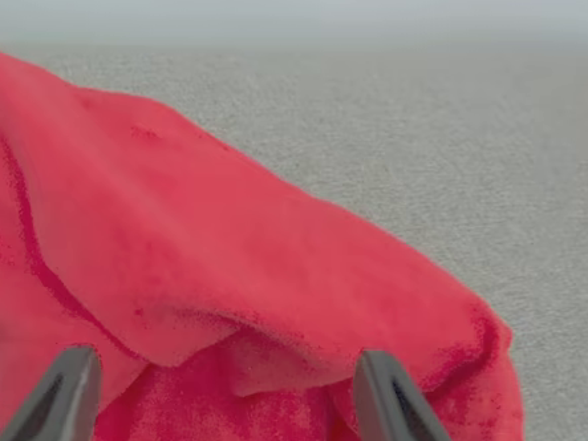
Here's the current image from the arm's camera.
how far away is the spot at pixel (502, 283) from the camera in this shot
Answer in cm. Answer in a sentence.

The estimated depth of the spot at pixel (502, 283) from the camera is 32.6 centimeters.

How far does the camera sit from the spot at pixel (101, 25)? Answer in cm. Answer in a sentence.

The estimated depth of the spot at pixel (101, 25) from the camera is 47.8 centimeters.

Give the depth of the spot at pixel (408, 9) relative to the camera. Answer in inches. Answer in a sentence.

In camera coordinates, the spot at pixel (408, 9) has a depth of 21.8 inches.

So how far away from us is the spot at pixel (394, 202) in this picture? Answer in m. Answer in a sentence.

The spot at pixel (394, 202) lies at roughly 0.335 meters from the camera.

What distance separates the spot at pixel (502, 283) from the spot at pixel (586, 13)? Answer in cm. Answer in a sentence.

The spot at pixel (586, 13) lies at a distance from the spot at pixel (502, 283) of about 38.5 centimeters.

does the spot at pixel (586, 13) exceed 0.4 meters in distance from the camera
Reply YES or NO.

YES

